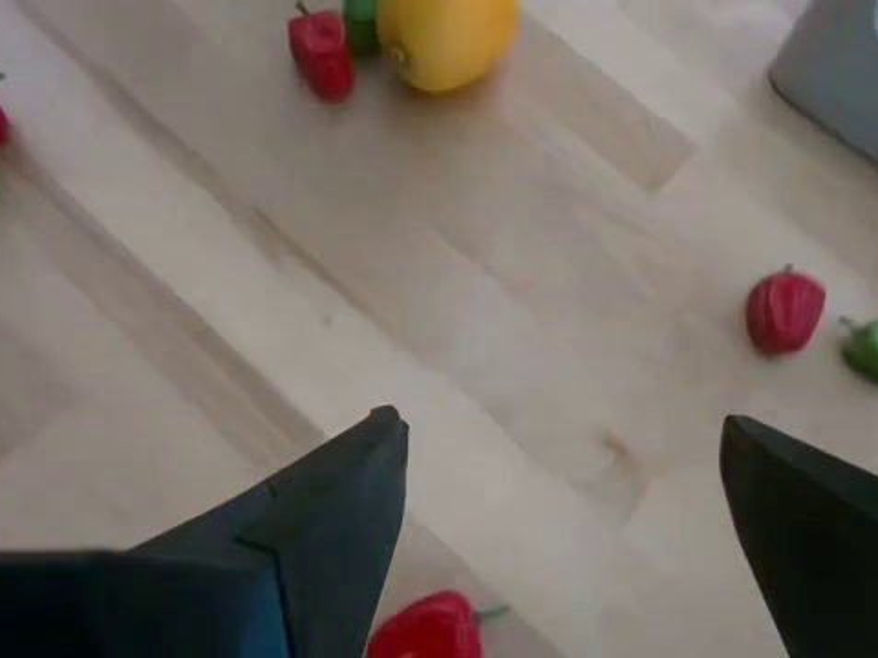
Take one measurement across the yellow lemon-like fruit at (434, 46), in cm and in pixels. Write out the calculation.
Real size ≈ 5.8 cm
Edge pixels: (383, 46), (507, 46)
Size in pixels = 507 - 383 = 124 px
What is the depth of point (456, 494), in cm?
22.2
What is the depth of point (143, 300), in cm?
22.6
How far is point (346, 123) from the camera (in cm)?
27.6
